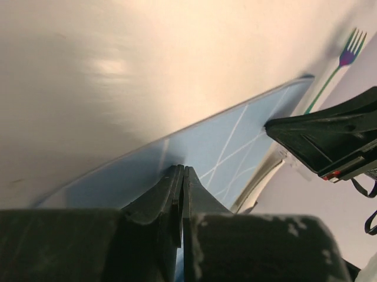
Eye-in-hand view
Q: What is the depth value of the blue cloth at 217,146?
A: Roughly 183 mm.
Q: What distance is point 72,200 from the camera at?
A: Roughly 92 mm.
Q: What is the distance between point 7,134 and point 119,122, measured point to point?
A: Roughly 35 mm.
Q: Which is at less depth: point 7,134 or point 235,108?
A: Point 7,134.
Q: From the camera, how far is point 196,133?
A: Roughly 141 mm.
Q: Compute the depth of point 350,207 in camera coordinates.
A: Roughly 715 mm.
